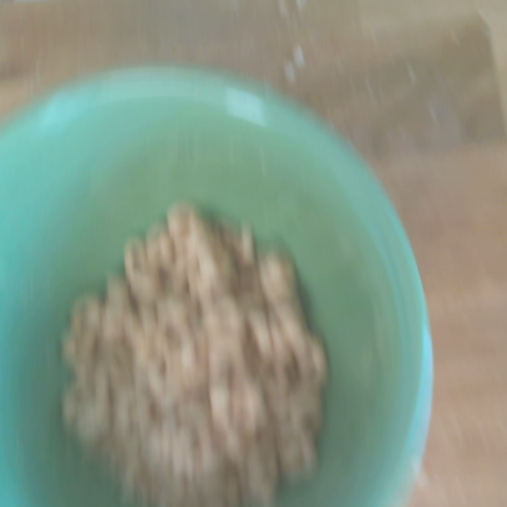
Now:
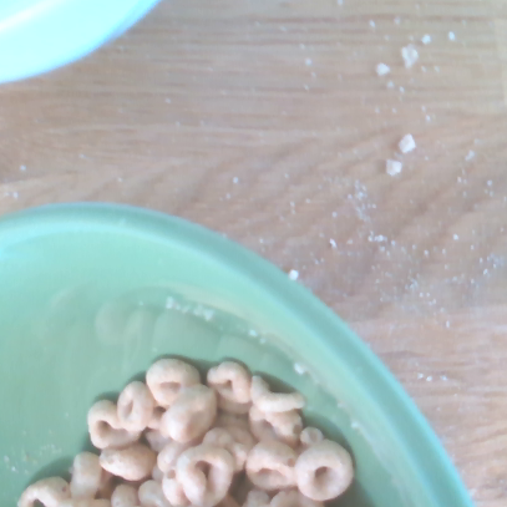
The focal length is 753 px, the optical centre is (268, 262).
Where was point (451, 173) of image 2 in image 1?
[327, 76]
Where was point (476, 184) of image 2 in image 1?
[343, 84]
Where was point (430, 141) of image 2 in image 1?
[314, 55]
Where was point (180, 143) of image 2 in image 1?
[146, 53]
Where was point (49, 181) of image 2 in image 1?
[55, 76]
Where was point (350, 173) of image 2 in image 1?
[261, 75]
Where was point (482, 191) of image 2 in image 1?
[347, 88]
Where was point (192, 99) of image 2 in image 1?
[156, 24]
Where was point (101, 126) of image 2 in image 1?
[93, 41]
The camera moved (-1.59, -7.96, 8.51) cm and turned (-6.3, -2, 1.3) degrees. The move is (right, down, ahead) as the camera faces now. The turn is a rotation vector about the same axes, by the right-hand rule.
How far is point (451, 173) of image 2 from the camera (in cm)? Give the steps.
In image 1: (327, 76)
Lens distortion: small
Corrected for the turn = (327, 76) rotated by (6.3, 2, -1.3) degrees = (351, -17)
Disparity in y = -17 - 173 = -190 px
Pixels from centre = -17 - 262 = -279 px
Depth = (focal length * move down - pixels from centre * move ahead) / disparity = (753 * (-7.96) - (-279) * 8.51) / (-190) = (-5993.88 - (-2374.29)) / (-190) = -3619.59 / (-190) = 19.1 cm
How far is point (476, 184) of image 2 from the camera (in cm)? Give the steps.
In image 1: (343, 84)
Lens distortion: small
Corrected for the turn = (343, 84) rotated by (6.3, 2, -1.3) degrees = (367, -9)
Disparity in y = -9 - 184 = -193 px
Pixels from centre = -9 - 262 = -271 px
Depth = (focal length * move down - pixels from centre * move ahead) / disparity = (753 * (-7.96) - (-271) * 8.51) / (-193) = (-5993.88 - (-2306.21)) / (-193) = -3687.67 / (-193) = 19.1 cm
